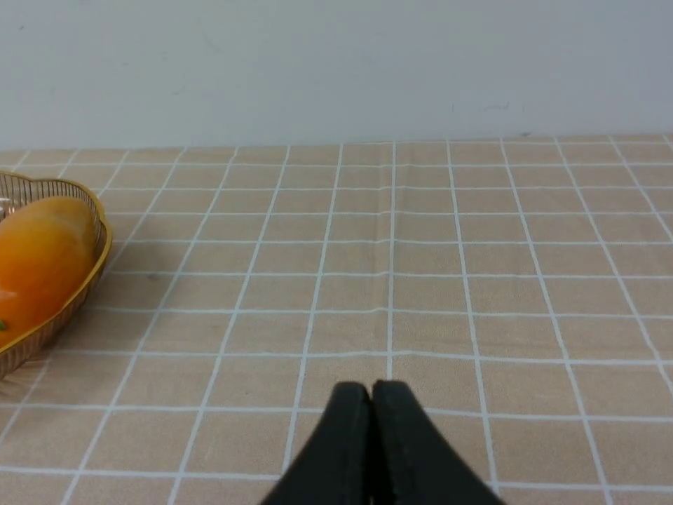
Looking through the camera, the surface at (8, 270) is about 14 in away.
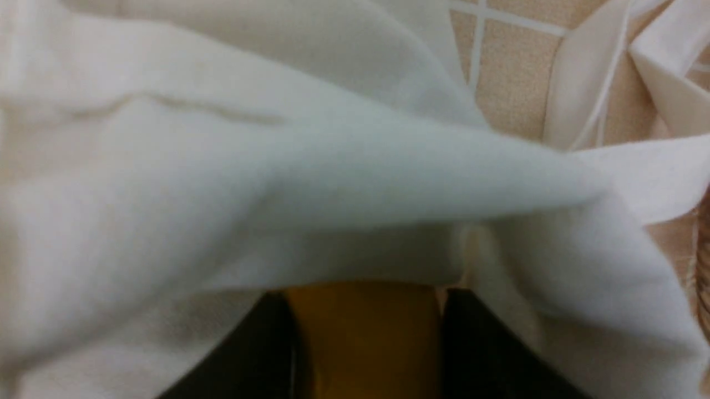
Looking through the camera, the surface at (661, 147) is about 5 in away.
